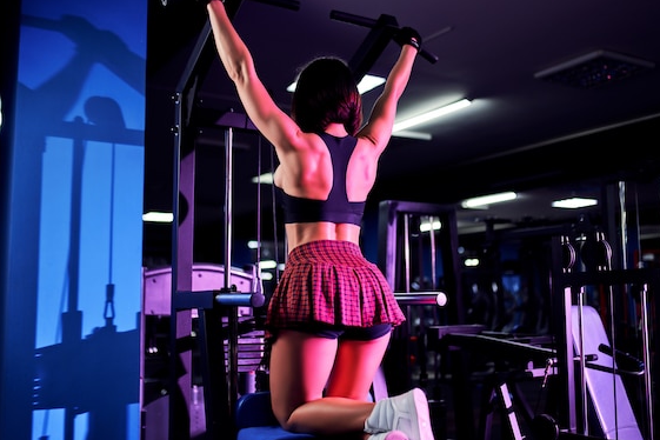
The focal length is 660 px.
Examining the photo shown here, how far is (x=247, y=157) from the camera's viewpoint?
8310 mm

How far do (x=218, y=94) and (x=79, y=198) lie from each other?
3.61 meters

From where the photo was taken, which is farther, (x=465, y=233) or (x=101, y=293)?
(x=465, y=233)

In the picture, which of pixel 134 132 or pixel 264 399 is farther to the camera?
pixel 134 132

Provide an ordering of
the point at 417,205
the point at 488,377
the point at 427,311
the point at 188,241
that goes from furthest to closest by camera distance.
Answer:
1. the point at 427,311
2. the point at 417,205
3. the point at 488,377
4. the point at 188,241

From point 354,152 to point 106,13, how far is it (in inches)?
55.9

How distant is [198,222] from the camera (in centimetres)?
1469

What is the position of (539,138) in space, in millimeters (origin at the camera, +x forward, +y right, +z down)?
(7542, 2397, -936)

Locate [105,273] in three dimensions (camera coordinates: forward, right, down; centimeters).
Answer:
(253, -86, 20)

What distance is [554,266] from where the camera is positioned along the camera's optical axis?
276 cm

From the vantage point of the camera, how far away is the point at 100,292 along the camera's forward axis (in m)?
2.51

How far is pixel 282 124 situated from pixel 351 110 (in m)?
0.22

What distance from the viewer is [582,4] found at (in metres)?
4.14

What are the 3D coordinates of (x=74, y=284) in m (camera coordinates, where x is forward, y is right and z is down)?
(2.46, -0.95, 0.24)

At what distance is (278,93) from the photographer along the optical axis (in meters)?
5.86

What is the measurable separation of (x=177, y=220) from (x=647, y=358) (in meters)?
1.77

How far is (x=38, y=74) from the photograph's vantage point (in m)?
2.47

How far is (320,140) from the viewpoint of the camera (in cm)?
175

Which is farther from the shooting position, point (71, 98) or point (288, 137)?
point (71, 98)

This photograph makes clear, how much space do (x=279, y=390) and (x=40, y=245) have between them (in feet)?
4.08

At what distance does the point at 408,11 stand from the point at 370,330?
3.01 meters

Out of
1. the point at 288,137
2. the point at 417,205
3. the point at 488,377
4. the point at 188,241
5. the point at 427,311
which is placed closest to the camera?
the point at 288,137

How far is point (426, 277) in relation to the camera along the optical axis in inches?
601
